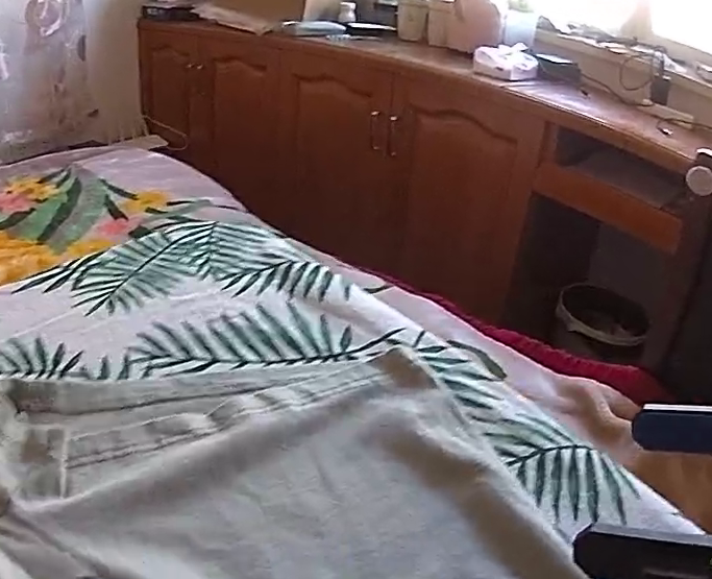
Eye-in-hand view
In terms of depth, which comes first from the camera: pixel [56, 428] or pixel [205, 38]?
=> Pixel [56, 428]
I want the depth gap: how far behind pixel [457, 94] is pixel [65, 2]?
=> 0.39 m
How far into the scene is pixel [561, 235], counting from the camera?
=> 1.39 m
Find the real distance, not the image one, between pixel [457, 94] and pixel [561, 235].
=> 0.38 m
